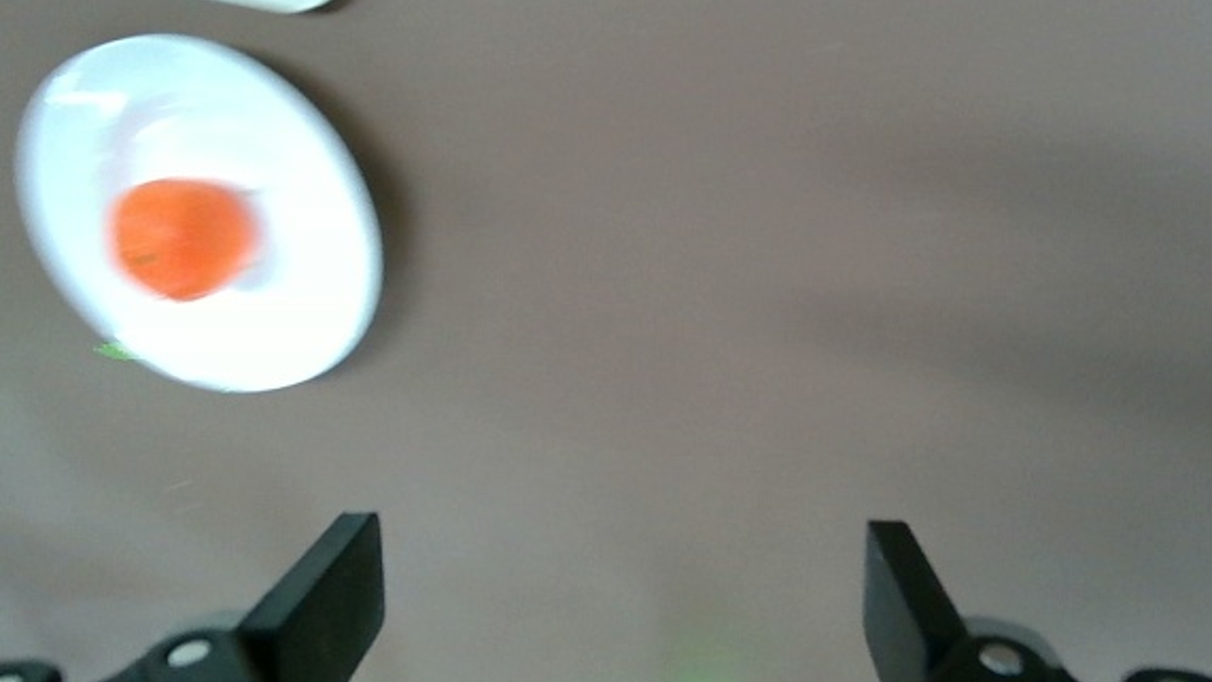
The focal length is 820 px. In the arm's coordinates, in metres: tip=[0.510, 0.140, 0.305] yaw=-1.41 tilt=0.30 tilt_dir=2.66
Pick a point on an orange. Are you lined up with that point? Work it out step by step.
Orange: pixel (185, 234)
Going straight down, the gripper lands at: (759, 153)
Gap right in the picture: about -0.330 m
Gap up in the picture: about -0.046 m
Picture right, in the arm's axes = (cos(yaw), sin(yaw)) = (cos(-1.41), sin(-1.41)) = (0.160, -0.987)
Picture up, in the arm's axes = (-sin(yaw), cos(yaw)) = (0.987, 0.160)
Move = gap right * picture right + gap up * picture up = -0.330 * (0.160, -0.987) + (-0.046) * (0.987, 0.160) = (-0.098, 0.318) m
New position = tip + move = (0.510, 0.140) + (-0.098, 0.318) = (0.412, 0.458) m
Length of the move = sqrt((-0.098)^2 + 0.318^2) = 0.333 m
Lined up (within 0.02 m)? 0.333 >= 0.02, so no
